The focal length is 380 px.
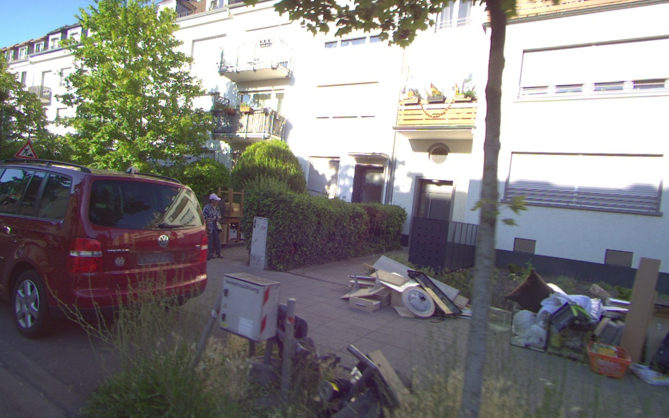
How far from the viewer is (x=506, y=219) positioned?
199 cm

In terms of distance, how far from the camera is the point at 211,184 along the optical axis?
1635 centimetres

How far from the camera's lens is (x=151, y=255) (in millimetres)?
3780

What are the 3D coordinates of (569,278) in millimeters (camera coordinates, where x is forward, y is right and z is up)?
(8732, 5419, -1550)

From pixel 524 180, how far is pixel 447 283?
626 centimetres

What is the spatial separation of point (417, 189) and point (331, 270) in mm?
6523

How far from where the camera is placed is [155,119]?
48.5 ft

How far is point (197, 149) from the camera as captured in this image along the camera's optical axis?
16.9 m

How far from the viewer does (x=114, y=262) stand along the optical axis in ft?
10.3

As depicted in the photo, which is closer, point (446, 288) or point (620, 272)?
point (446, 288)

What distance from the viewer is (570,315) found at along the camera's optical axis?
452cm

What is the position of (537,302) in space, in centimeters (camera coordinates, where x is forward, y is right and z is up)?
(511, 274, -122)

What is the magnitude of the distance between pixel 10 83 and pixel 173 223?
28.6 meters

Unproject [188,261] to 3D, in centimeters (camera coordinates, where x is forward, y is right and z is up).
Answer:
(418, -162, -56)

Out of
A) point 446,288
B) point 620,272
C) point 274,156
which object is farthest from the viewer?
point 274,156

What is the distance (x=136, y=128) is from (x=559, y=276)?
47.3 feet

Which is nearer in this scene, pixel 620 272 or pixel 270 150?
pixel 620 272

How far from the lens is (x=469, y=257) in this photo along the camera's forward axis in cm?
1183

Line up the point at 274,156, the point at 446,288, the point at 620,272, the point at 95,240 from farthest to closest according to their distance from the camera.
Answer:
the point at 274,156 > the point at 620,272 > the point at 446,288 > the point at 95,240

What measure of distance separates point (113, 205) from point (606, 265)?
11439 mm

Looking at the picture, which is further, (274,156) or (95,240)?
(274,156)

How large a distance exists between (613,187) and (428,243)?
226 inches

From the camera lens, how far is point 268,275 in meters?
7.63
